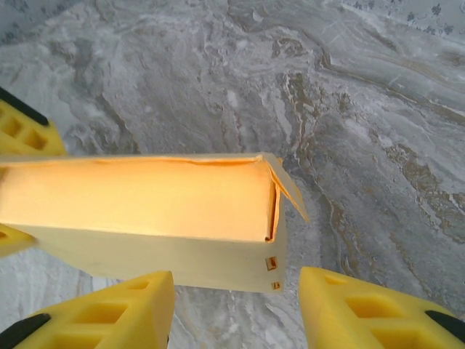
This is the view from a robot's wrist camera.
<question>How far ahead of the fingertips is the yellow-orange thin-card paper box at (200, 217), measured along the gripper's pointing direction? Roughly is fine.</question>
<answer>3 cm</answer>
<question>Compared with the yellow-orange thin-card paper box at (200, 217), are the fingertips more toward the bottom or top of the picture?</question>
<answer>Bottom</answer>
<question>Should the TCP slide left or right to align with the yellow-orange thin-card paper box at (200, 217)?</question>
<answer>Left</answer>
